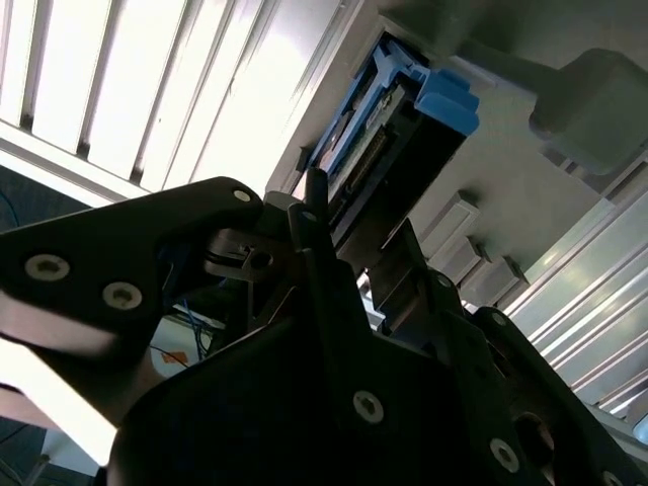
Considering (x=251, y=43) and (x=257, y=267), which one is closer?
(x=257, y=267)

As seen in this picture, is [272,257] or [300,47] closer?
[272,257]

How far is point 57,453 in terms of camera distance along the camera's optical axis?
1760 mm

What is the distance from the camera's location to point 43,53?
25.2 cm

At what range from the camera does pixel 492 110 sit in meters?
0.25

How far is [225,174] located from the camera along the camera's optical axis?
11.39 inches

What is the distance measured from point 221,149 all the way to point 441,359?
23.2cm

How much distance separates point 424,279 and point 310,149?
169mm

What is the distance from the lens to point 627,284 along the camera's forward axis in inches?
12.62

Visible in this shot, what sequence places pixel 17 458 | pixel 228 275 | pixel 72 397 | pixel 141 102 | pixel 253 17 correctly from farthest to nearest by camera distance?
pixel 17 458, pixel 141 102, pixel 253 17, pixel 228 275, pixel 72 397

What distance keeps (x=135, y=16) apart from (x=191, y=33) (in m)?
0.04

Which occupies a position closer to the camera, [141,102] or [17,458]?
[141,102]

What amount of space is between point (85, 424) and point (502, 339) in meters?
0.10

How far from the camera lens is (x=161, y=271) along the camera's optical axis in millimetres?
81

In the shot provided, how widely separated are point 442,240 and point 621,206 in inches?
5.14

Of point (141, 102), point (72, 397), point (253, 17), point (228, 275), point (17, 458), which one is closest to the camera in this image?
point (72, 397)

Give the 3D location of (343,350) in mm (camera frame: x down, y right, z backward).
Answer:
(21, 4, -75)

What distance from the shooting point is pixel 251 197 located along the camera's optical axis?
0.364ft

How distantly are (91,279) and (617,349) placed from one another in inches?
16.99

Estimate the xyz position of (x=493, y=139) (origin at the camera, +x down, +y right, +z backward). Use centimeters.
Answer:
(-6.5, 10.9, -25.6)

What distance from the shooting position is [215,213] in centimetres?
9.8

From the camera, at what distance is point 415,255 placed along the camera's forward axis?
0.13m

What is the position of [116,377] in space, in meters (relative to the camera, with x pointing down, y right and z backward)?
(0.023, -0.035, -0.067)
